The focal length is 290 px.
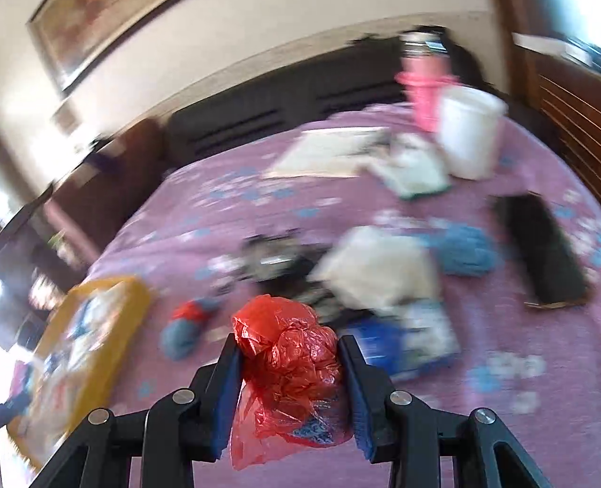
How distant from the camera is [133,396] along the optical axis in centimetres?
25.9

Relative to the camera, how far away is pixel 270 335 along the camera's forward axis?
0.331 ft

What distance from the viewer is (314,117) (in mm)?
1415

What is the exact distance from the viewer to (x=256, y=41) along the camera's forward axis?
1.402m

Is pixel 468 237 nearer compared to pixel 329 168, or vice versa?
pixel 468 237

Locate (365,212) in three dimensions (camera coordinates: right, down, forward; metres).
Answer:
(0.083, -0.041, 0.361)

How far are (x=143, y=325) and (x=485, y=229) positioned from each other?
0.445 meters

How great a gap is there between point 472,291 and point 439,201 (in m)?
0.135

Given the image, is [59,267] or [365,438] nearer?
[365,438]

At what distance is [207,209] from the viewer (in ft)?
1.754

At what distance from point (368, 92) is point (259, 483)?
5.035 ft

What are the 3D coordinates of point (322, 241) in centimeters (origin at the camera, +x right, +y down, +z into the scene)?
(2.6, -0.3, 34.6)

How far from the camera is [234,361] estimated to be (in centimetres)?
9.3

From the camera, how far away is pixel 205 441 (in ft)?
0.188

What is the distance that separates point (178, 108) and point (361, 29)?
1.283 m

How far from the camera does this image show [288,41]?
1388mm

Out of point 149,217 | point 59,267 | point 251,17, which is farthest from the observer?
point 251,17

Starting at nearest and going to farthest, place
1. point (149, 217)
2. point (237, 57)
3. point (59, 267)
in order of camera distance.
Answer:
point (149, 217)
point (59, 267)
point (237, 57)

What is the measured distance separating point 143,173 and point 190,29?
977 millimetres

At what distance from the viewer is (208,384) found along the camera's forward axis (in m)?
0.077

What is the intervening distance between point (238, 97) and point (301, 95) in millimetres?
368

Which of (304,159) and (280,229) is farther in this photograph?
(304,159)

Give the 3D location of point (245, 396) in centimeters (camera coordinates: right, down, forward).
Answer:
(-2.0, 5.6, 9.6)
